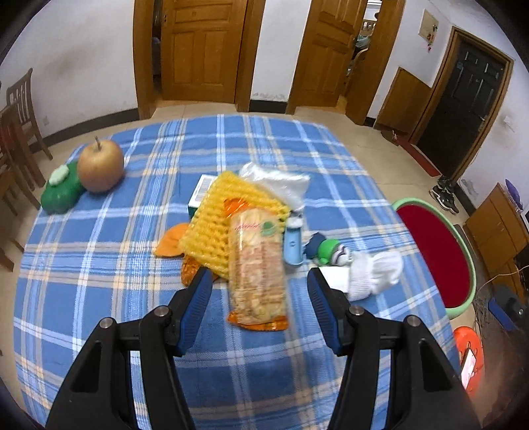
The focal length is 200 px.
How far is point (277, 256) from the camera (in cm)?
15.4
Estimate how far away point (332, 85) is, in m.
1.91
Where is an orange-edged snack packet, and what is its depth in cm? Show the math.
Pixel: (256, 287)
Opposite edges: (228, 265), (282, 264)
Span in pixels = sqrt((282 - 228)^2 + (265 - 264)^2) = 54 px
Real span: about 4.1 cm
Distance from the camera = focal length * real span / span in pixels = 200 * 4.1 / 54 = 15.2 cm
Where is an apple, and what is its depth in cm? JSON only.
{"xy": [101, 163], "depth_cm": 17.6}
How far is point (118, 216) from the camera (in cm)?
18.9
